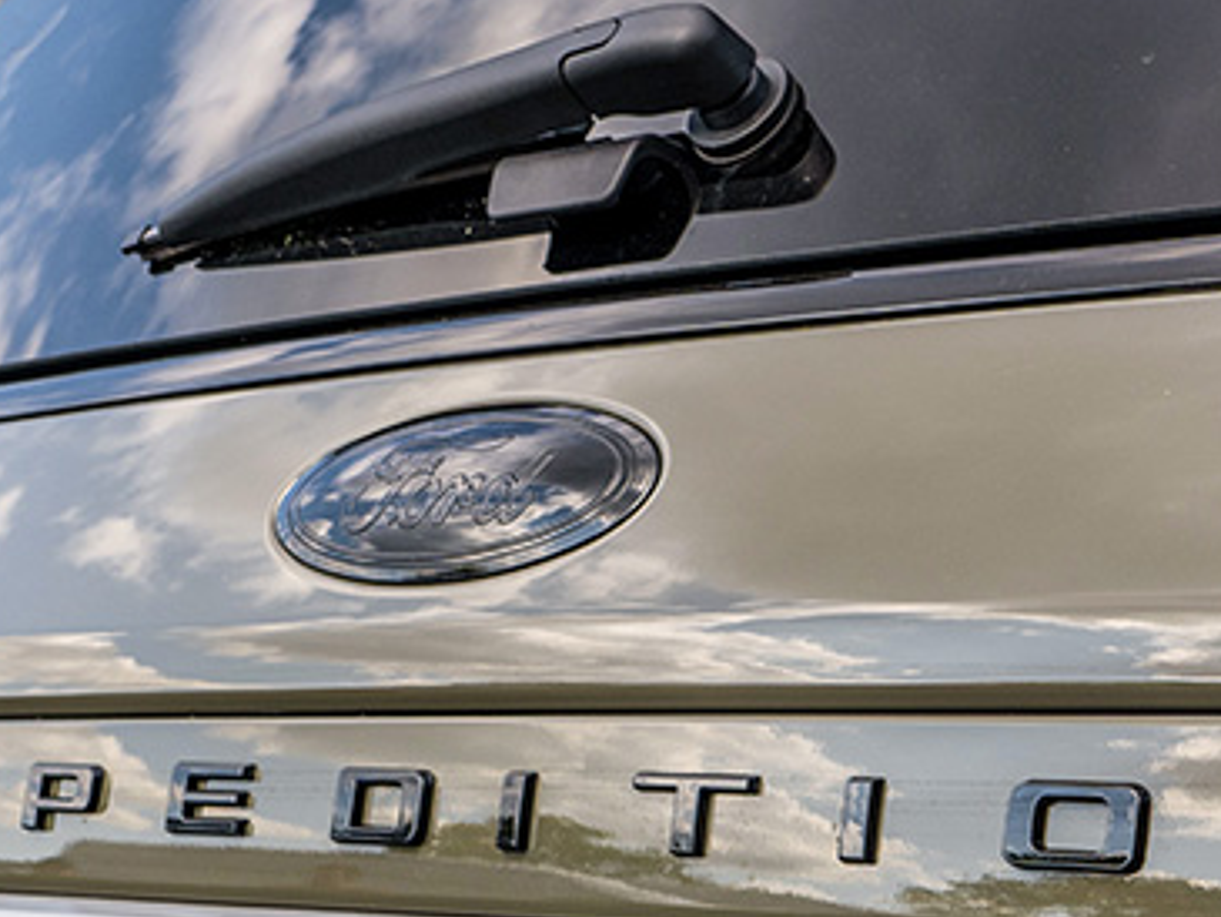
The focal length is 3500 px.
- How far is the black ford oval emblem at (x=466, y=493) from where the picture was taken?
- 162.1cm
